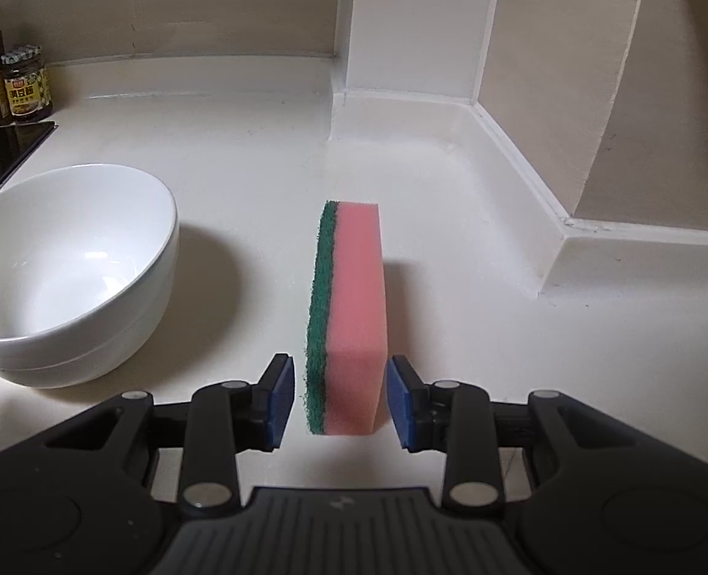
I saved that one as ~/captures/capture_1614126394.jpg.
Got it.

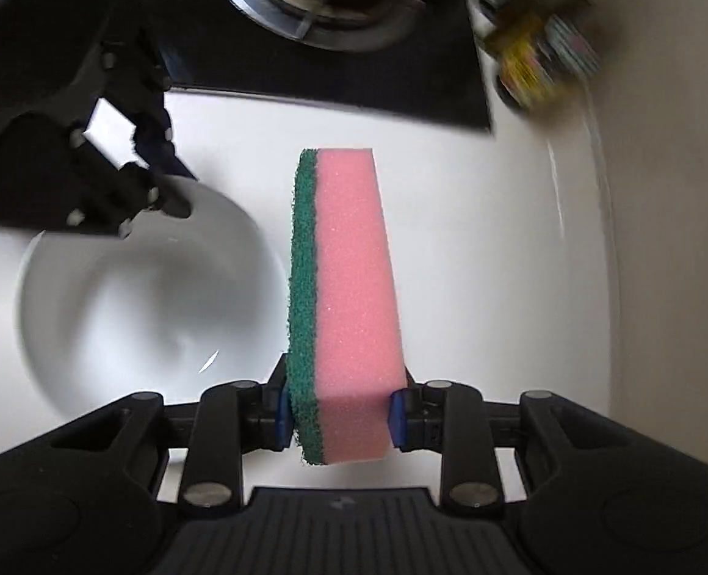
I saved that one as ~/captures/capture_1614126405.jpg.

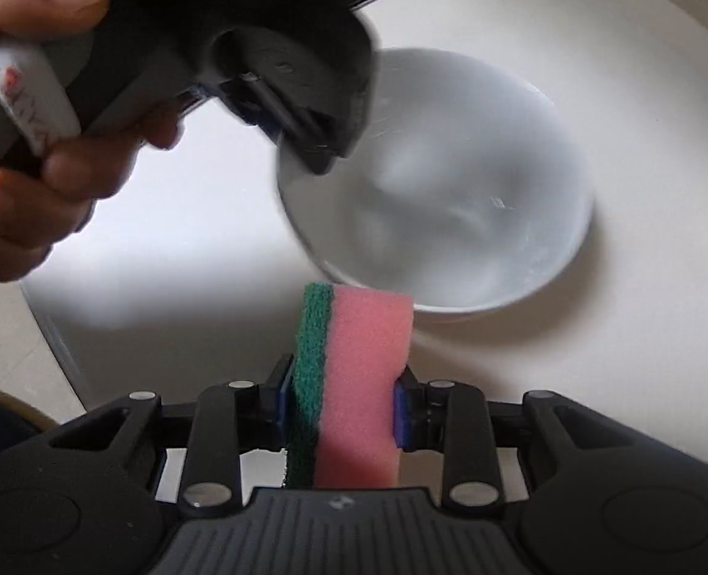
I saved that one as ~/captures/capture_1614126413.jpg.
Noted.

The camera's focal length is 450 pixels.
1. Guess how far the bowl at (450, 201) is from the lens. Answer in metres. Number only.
0.31
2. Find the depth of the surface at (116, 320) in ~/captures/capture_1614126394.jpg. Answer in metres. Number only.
0.19
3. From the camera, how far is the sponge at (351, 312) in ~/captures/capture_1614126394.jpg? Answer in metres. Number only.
0.19
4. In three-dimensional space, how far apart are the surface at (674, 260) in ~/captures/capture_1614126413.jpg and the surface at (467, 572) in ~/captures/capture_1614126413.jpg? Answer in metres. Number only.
0.38
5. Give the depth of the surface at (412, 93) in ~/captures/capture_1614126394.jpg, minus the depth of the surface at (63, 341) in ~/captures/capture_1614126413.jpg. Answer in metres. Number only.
0.16
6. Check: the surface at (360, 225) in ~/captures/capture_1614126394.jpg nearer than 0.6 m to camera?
Yep.
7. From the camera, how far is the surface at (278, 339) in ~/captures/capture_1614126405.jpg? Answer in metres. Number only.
0.32
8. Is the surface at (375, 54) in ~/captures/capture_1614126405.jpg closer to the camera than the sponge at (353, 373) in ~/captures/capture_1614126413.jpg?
Nope.
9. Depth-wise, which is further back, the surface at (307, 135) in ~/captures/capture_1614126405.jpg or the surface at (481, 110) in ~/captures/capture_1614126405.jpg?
surface at (481, 110) in ~/captures/capture_1614126405.jpg
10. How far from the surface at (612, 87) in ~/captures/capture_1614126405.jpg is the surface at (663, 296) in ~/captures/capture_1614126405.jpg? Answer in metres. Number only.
0.21
